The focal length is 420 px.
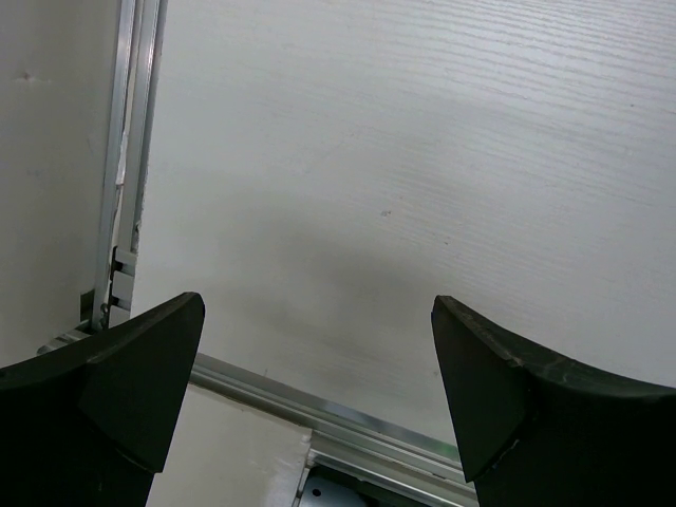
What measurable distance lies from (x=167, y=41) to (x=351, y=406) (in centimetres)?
25.5

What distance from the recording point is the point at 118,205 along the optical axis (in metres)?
0.306

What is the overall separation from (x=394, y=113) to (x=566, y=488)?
19.4 centimetres

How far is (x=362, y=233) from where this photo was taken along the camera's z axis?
0.245 metres

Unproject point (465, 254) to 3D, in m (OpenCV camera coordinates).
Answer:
(0.077, -0.002, 0.235)

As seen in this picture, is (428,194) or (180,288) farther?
(180,288)

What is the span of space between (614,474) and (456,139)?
0.622ft

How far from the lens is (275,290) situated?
26.8cm

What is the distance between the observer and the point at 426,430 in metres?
0.270

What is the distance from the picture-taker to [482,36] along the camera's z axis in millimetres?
205

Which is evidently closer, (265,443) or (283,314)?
(283,314)

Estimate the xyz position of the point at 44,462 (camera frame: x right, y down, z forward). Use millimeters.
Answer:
(-49, 35, 71)

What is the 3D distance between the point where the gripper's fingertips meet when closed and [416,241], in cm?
10.8

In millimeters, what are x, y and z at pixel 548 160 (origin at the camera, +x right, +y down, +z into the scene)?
(113, -50, 213)

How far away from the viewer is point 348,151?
235mm

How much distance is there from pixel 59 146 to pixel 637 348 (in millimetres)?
377

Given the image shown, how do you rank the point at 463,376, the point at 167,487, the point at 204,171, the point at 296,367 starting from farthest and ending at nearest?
1. the point at 167,487
2. the point at 296,367
3. the point at 204,171
4. the point at 463,376

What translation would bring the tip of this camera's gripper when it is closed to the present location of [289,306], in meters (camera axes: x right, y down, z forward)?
(-0.020, 0.015, 0.119)

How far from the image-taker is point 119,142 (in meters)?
0.294

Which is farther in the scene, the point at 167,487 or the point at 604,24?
the point at 167,487

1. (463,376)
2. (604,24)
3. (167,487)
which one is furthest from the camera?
(167,487)

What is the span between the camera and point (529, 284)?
9.09 inches

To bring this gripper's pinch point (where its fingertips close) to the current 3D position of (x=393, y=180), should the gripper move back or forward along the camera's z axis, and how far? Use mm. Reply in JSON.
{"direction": "forward", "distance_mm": 84}

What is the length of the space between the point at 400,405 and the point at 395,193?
137 millimetres

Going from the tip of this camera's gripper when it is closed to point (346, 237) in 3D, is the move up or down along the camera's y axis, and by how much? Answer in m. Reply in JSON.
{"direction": "up", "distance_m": 0.029}

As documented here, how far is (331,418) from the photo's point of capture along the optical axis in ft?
0.936

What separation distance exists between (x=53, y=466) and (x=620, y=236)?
0.250 meters
